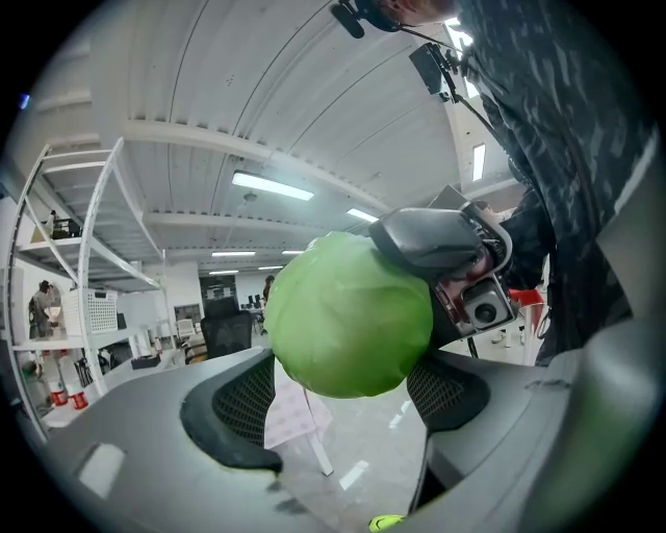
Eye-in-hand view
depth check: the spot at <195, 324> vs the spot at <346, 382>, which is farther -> the spot at <195, 324>
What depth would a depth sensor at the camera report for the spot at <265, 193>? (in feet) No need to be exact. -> 8 feet
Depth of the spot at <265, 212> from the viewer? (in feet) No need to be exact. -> 10 feet
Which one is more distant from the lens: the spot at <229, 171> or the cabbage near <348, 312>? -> the spot at <229, 171>
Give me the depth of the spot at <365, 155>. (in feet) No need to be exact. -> 7 feet
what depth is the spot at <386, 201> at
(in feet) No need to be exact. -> 12 feet
